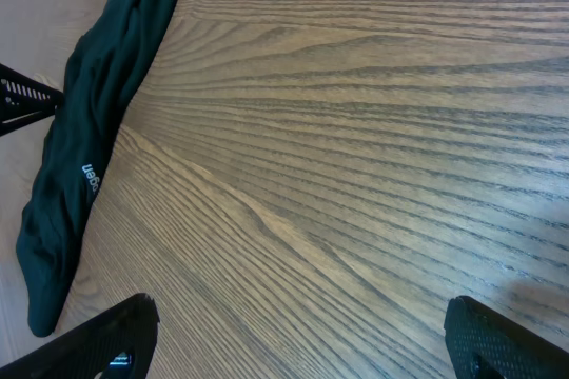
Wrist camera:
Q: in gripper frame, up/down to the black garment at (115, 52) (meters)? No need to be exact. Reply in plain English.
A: 0.05 m up in the wrist view.
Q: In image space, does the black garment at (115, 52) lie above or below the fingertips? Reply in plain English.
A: The black garment at (115, 52) appears above the fingertips in the picture.
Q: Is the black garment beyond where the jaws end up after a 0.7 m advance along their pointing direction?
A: No.
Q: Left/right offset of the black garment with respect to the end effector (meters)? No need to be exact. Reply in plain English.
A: From here, 0.21 m left.
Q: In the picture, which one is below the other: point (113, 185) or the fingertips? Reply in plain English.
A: The fingertips appear below point (113, 185) in the picture.
